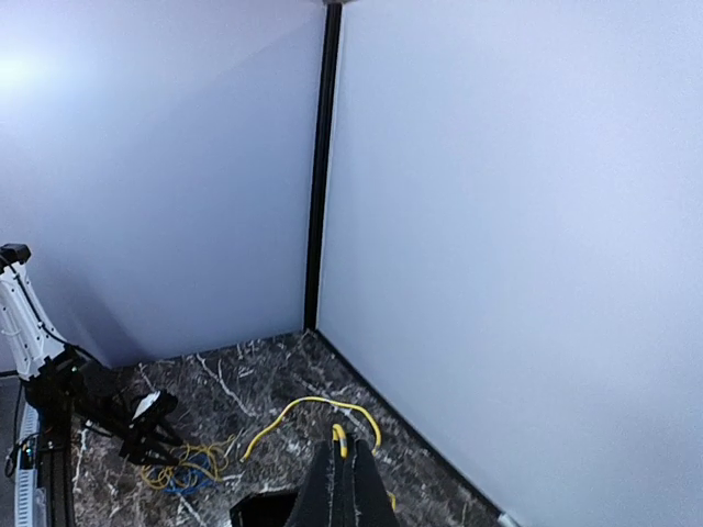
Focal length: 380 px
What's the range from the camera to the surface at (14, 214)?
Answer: Approximately 62.2 centimeters.
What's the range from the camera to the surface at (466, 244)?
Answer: Approximately 63.6 centimeters.
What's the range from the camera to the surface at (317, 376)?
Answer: Approximately 94.1 centimeters.
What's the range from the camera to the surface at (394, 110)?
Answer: Approximately 74.7 centimeters.
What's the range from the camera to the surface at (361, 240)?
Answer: Approximately 91.3 centimeters.
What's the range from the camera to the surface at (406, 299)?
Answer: Approximately 78.9 centimeters.
